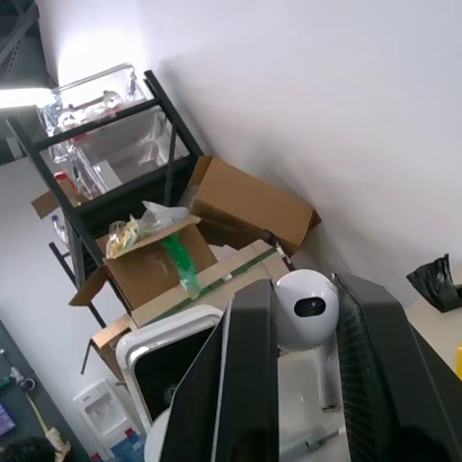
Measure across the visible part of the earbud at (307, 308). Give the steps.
Physical size ≈ 1.8 cm
Edges: (304, 269), (310, 348)
Apparent size = √((310 − 304)² + (348 − 269)²) = 79 px
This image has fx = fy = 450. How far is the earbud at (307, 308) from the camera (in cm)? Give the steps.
Depth = focal length × physical size ÷ apparent size = 450 × 1.8 ÷ 79 = 10.3 cm
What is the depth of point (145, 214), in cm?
112.4
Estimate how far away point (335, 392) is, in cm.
10.2
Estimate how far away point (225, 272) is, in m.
1.103
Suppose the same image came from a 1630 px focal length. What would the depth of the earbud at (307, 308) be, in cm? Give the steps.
Depth = focal length × physical size ÷ apparent size = 1630 × 1.8 ÷ 79 = 37.1 cm
